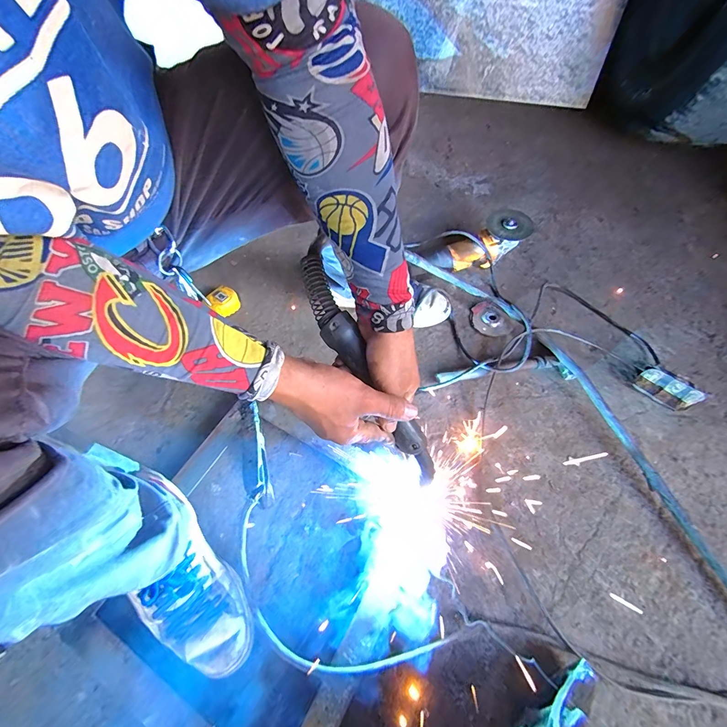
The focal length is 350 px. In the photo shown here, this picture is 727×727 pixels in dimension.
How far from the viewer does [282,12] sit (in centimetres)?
20.1

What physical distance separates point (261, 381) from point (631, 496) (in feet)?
2.004

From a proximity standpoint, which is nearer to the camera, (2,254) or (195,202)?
(2,254)

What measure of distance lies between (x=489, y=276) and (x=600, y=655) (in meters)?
0.673

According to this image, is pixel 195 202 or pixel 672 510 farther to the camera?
pixel 672 510

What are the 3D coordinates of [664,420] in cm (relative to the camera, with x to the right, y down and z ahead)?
(53.6, 10.2, 62.1)

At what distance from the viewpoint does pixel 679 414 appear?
2.036ft

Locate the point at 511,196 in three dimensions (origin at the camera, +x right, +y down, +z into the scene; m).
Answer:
(0.415, -0.467, 0.976)

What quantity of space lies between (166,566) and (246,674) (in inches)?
7.38

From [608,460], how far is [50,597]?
2.324ft

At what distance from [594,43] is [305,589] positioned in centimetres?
184.6

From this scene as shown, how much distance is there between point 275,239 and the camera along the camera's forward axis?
2.888 feet

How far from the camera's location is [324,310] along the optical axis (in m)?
0.386

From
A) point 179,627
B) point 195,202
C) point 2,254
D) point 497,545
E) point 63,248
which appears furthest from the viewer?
point 497,545

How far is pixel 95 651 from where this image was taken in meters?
0.433

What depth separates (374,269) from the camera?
316mm

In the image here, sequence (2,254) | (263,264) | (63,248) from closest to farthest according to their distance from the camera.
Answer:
(2,254) < (63,248) < (263,264)

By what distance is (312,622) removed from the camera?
46.0cm

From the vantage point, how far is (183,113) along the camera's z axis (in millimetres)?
333

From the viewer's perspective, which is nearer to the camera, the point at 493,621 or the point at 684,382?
the point at 493,621

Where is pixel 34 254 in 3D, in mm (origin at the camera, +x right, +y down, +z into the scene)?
(-198, -65, 210)

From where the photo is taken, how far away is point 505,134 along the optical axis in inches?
48.35

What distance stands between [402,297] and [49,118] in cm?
25.2
